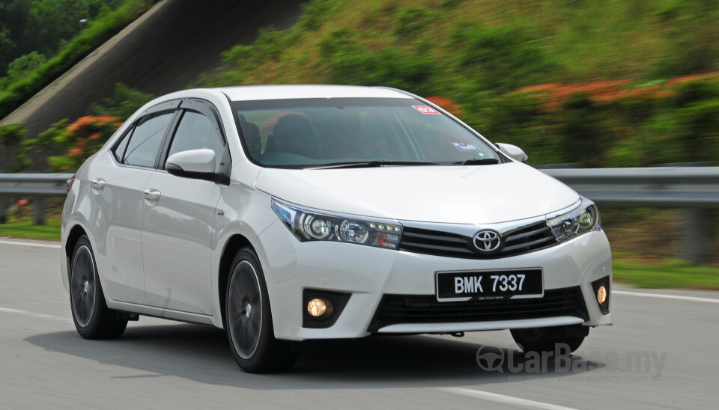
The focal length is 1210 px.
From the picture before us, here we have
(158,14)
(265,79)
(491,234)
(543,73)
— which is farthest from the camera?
(158,14)

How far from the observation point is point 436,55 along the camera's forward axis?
74.8 ft

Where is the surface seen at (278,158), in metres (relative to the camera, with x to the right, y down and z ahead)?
(-0.44, -0.25, 6.55)

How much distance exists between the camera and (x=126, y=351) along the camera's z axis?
742 cm

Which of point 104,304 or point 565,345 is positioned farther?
point 104,304

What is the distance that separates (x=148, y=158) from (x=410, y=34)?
1780 centimetres

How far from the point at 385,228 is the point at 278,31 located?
86.7 ft

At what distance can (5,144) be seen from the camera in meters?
25.9

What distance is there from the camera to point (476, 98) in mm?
18734

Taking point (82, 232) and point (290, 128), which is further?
point (82, 232)

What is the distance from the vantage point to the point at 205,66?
32031 millimetres

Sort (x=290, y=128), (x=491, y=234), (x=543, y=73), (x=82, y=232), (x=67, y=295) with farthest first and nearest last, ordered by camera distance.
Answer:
(x=543, y=73), (x=67, y=295), (x=82, y=232), (x=290, y=128), (x=491, y=234)

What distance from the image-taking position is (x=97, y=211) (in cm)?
796

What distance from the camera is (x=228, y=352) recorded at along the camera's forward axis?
7.16m

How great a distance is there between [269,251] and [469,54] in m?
15.1

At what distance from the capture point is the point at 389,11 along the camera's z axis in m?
27.0

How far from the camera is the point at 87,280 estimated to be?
26.7ft

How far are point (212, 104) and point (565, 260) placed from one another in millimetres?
2456

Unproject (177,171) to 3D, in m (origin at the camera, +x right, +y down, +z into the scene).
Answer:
(-1.02, -0.19, 6.79)

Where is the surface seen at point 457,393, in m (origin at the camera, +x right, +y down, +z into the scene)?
(0.44, 0.85, 5.49)

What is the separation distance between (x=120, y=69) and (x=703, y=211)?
24.7 meters

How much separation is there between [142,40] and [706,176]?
27.0 meters

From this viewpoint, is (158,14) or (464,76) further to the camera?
(158,14)
